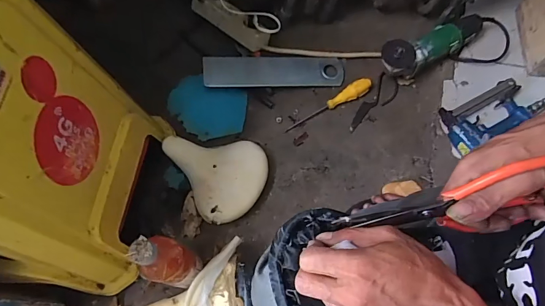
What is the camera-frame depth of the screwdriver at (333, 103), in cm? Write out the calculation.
Edges: (287, 132), (370, 79)
Physical size across the view ≈ 21.4 cm
Size in the image = √((370 - 287)² + (132 - 79)²) = 98 px
Focal length ≈ 370 px
Distance = focal length × physical size / size in the image = 370 × 21.4 / 98 = 80.8 cm
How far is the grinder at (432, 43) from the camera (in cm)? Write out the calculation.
Edges: (381, 59), (483, 26)
Physical size across the view ≈ 23.9 cm
Size in the image = √((483 - 381)² + (59 - 26)²) = 107 px
Distance = focal length × physical size / size in the image = 370 × 23.9 / 107 = 82.6 cm
